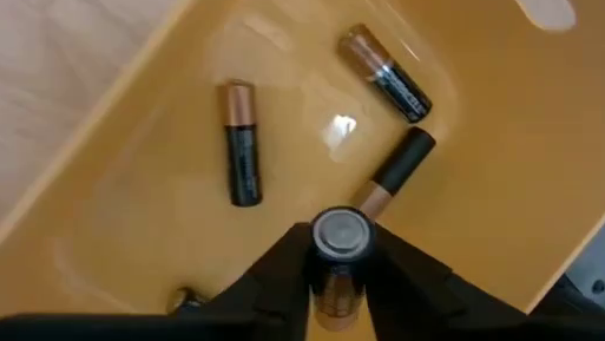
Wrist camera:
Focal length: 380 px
Depth of the battery at x=341, y=250 from the viewer?
(1) 8.1 cm
(2) 17.0 cm
1
What's the distance from my viewpoint to the yellow tray at x=536, y=155?
(1) 29.0 cm
(2) 14.0 cm
(3) 60.1 cm
2
Give the depth of pixel x=453, y=234 relative to the camera.
(1) 15.4 cm
(2) 7.5 cm
(3) 3.7 cm
1
From the camera, how far is pixel x=74, y=271?
(1) 30.1 cm
(2) 59.7 cm
(3) 15.2 cm
3
